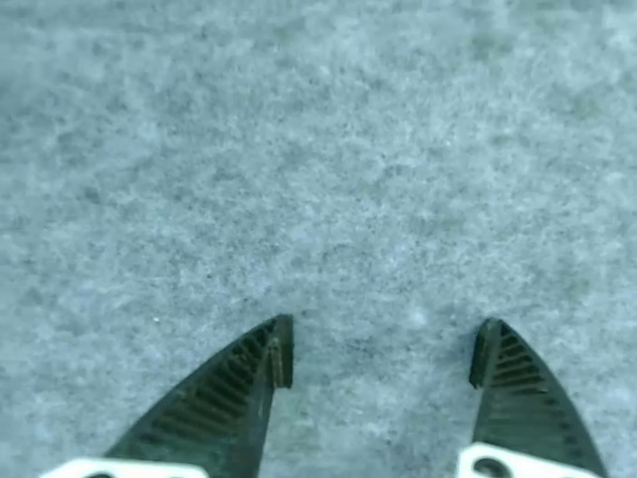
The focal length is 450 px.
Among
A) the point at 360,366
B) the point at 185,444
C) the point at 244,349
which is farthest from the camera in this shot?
the point at 360,366

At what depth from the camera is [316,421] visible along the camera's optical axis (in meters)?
0.13

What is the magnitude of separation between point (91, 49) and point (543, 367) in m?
0.14

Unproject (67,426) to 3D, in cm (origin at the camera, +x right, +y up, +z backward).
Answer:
(-7.6, -5.4, -12.9)

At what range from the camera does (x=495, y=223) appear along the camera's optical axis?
0.12 m

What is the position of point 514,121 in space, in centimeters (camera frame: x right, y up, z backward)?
(4.7, 3.0, -11.6)

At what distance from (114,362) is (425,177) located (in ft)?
0.33

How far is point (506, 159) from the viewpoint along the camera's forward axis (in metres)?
0.12

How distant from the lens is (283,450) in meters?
0.13

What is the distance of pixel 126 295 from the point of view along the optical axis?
0.411 feet

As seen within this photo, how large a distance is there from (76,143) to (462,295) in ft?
0.36

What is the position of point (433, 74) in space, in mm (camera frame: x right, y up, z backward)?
(27, 43, -117)

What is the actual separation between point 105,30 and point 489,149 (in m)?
0.10

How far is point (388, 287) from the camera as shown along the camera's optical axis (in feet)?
0.40

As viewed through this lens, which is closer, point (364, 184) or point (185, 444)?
point (185, 444)

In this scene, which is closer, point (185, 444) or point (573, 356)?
point (185, 444)

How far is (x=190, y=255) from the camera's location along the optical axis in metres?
0.12

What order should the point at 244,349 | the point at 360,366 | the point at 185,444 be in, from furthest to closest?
the point at 360,366
the point at 244,349
the point at 185,444

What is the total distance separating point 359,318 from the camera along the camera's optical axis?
4.80 inches

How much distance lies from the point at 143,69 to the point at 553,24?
10.7 centimetres

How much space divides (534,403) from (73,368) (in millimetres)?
120

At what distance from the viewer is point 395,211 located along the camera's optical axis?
0.12 metres
